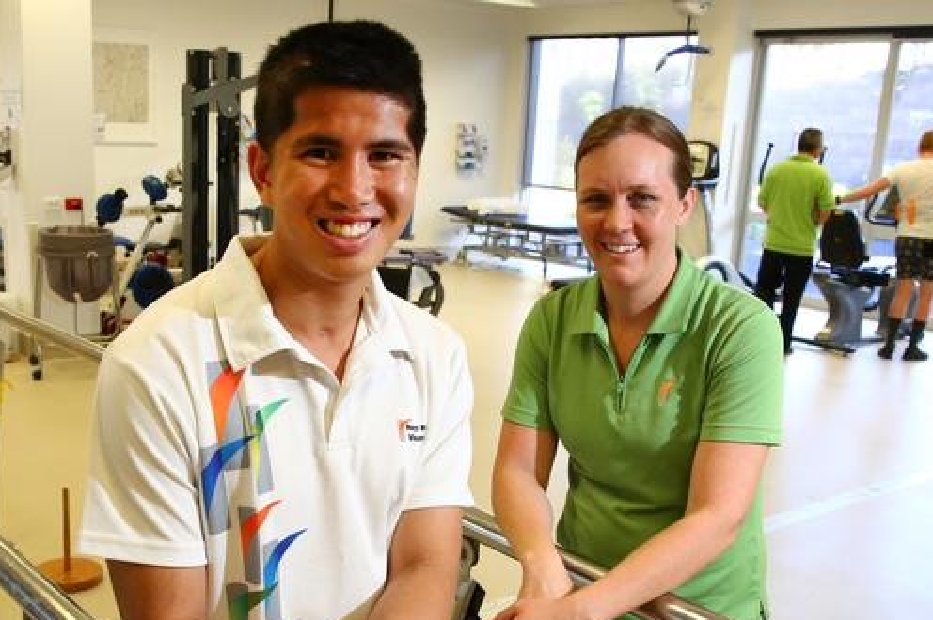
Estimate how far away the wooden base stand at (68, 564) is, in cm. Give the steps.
Edges: (62, 487), (102, 582)
Physical size ≈ 34.9 cm
Size in pixels = √((102 − 62)² + (582 − 487)²) = 103 px
Focal length ≈ 970 px
Depth = focal length × physical size / size in pixels = 970 × 34.9 / 103 = 328.7 cm
